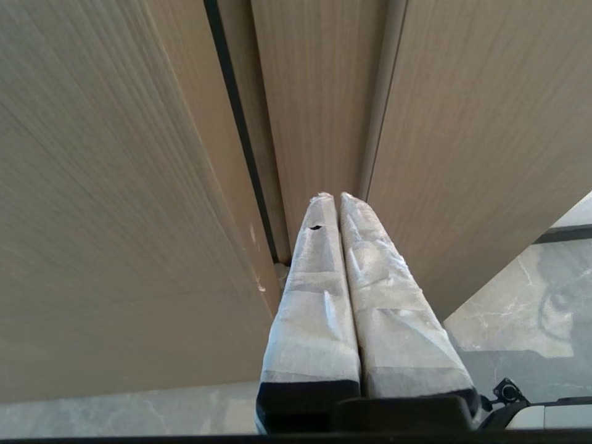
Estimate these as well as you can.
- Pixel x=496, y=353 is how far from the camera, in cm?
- 68.6 centimeters.
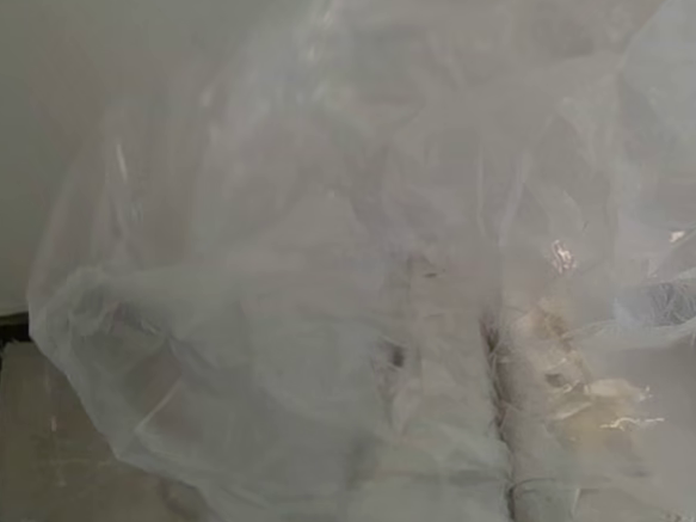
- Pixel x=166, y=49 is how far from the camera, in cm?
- 46.9 centimeters.
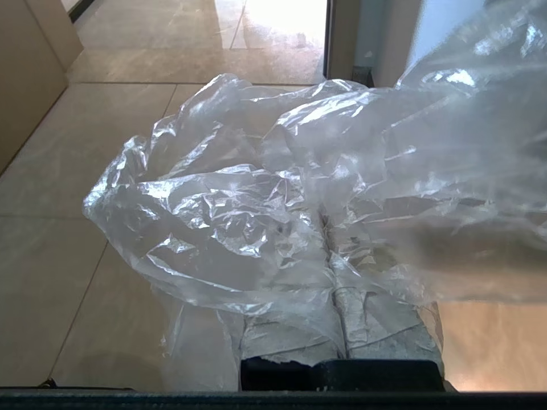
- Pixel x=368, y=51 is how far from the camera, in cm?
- 115.1 centimeters.
